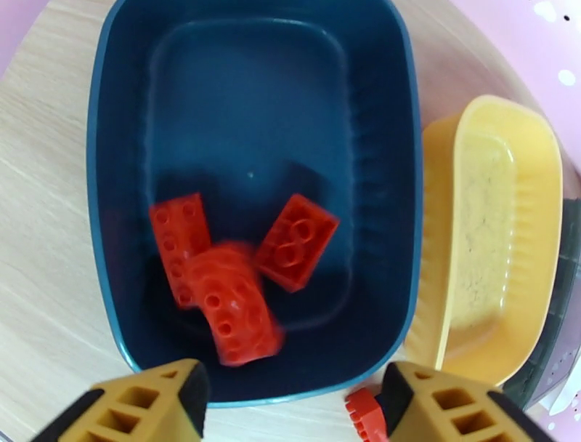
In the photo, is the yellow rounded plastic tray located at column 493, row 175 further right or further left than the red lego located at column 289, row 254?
right
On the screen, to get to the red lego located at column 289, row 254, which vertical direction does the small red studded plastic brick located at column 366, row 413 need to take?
up
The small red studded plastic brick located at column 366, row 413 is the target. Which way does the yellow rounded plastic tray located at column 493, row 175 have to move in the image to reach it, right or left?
left
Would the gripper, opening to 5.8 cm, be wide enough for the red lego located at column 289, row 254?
yes
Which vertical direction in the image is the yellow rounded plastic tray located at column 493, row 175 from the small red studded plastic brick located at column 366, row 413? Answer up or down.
up
